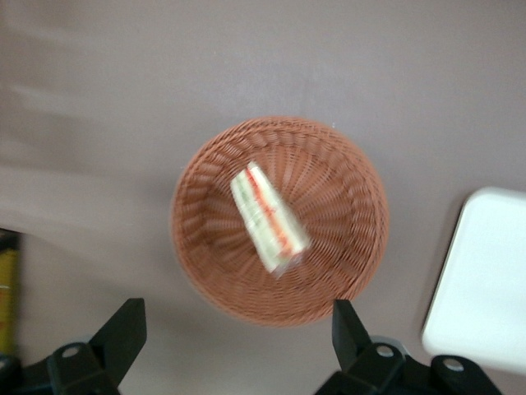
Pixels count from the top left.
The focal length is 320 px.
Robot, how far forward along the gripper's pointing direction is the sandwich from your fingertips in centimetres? approximately 22.3 centimetres
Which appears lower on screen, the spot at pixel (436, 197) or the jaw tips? the jaw tips
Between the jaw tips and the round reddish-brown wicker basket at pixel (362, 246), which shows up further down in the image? the jaw tips
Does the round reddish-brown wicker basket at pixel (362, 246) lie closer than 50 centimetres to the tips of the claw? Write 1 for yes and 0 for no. 1
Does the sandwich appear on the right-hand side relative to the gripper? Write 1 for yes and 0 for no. 1
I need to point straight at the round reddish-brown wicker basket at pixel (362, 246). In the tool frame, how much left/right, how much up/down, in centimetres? 15.0 centimetres to the right and 5.7 centimetres down
